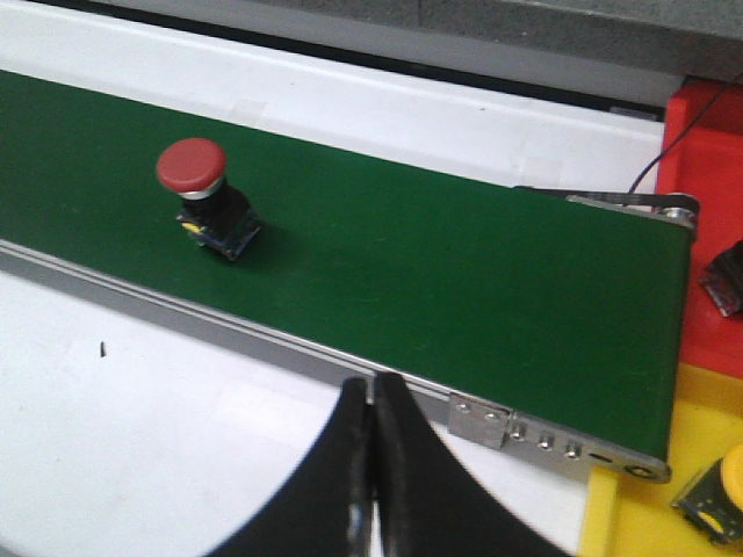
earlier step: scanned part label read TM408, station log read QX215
What's the sideways correction so the jaws line up with the yellow tray at (x=649, y=511)? Answer: right by 15.8 cm
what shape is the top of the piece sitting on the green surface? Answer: round, like a disc
How much more must the gripper move forward for its fingers to be level with the yellow tray at (x=649, y=511)? Answer: ~16.4 cm
In the wrist camera image, what side-to-side and up-down translation aligns the tool tip with the yellow-capped button at (x=719, y=493)? Answer: right by 17.4 cm, down by 14.0 cm
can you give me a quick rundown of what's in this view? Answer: a green conveyor-like strip with a metal rail runs across a white surface, and a black piece with a red top is lying on it. over on the right there's a red container and a yellow one, each with a dark object partly in view. the dark gripper fingers poke in from the bottom.
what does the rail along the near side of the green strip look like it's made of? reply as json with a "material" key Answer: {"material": "metal"}
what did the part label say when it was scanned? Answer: TM408
